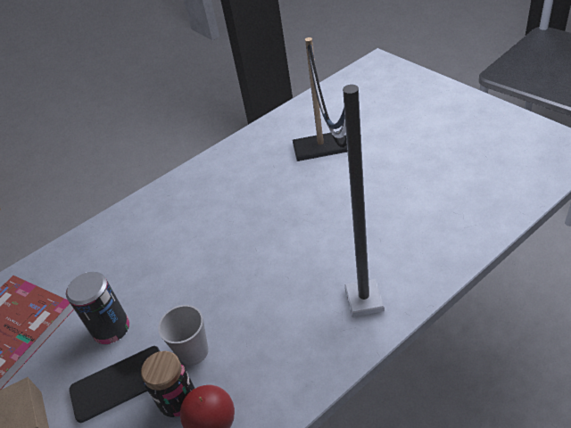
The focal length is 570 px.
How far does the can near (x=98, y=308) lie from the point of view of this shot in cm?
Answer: Maybe 90.7 centimeters.
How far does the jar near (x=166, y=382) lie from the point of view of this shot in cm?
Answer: Maybe 79.8 centimeters.
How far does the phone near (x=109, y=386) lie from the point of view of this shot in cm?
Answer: Maybe 90.7 centimeters.
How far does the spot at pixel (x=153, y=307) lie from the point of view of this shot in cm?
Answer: Maybe 101.9 centimeters.
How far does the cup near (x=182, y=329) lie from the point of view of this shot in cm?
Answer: Maybe 93.5 centimeters.
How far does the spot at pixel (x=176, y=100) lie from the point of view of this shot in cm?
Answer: Maybe 291.4 centimeters.
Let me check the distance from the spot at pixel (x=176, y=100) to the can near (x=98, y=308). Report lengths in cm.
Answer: Just about 215.0 centimeters.
